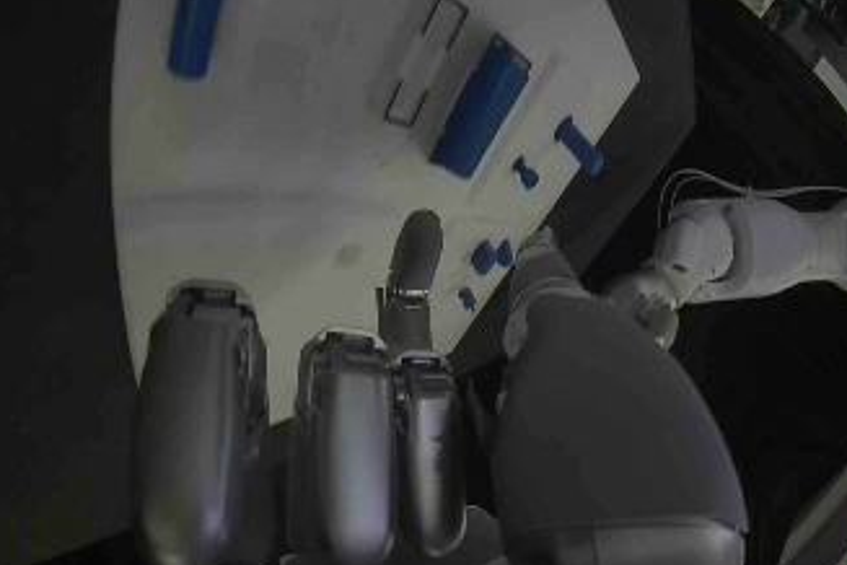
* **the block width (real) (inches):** 1.0
